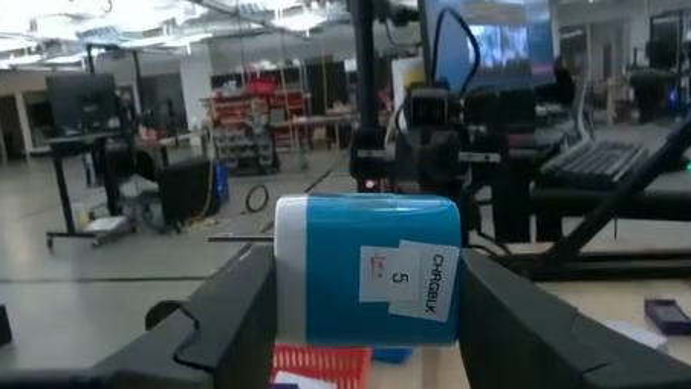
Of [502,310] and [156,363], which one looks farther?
[502,310]

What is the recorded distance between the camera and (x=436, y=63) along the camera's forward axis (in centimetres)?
87.7

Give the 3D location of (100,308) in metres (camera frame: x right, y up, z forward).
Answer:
(-1.171, -0.542, 2.300)

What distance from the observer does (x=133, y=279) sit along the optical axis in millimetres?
2600

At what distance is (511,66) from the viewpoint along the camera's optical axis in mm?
1131

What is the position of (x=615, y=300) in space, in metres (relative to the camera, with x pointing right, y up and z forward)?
(0.326, -0.128, 0.619)

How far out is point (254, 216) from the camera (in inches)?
138.51

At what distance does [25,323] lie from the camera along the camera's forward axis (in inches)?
86.82

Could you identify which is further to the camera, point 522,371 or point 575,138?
point 575,138

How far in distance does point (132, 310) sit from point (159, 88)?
2.64 meters

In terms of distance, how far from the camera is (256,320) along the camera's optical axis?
0.08 meters

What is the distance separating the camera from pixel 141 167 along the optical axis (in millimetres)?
3550

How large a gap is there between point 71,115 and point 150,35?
5.040ft

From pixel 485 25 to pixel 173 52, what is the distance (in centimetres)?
385.1

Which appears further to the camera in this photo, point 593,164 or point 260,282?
point 593,164

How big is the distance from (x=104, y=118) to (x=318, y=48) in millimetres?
1961

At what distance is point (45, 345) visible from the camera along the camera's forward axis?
2008mm

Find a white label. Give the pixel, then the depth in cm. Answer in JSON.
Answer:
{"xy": [369, 267], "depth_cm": 10.1}
